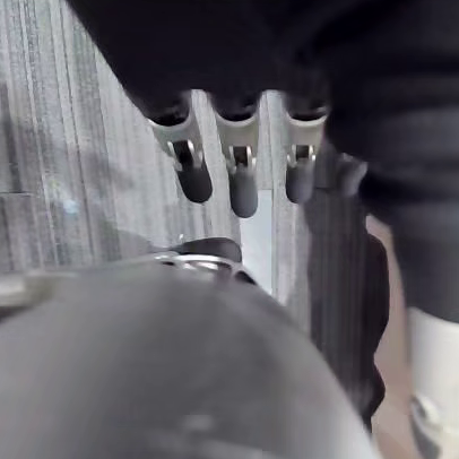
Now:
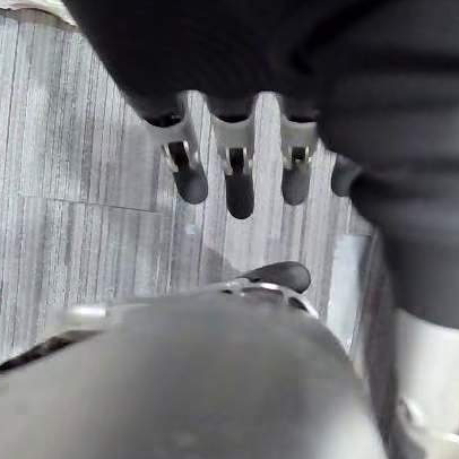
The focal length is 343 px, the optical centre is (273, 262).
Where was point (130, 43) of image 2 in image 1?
on the gripper
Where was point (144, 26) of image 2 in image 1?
on the gripper
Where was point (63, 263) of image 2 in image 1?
out of view
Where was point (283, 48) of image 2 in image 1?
on the gripper
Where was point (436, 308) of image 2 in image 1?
on the gripper
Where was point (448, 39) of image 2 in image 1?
on the gripper
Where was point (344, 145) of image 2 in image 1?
on the gripper
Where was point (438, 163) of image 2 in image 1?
on the gripper
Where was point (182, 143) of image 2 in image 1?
on the gripper
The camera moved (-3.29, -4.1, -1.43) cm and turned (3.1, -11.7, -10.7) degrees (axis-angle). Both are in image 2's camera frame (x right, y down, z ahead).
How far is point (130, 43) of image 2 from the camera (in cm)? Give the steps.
Match in image 1: it moves with the camera, so can't triangulate
Depth ≈ 7.4 cm
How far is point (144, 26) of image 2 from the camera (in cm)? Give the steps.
Match in image 1: it moves with the camera, so can't triangulate
Depth ≈ 6.9 cm
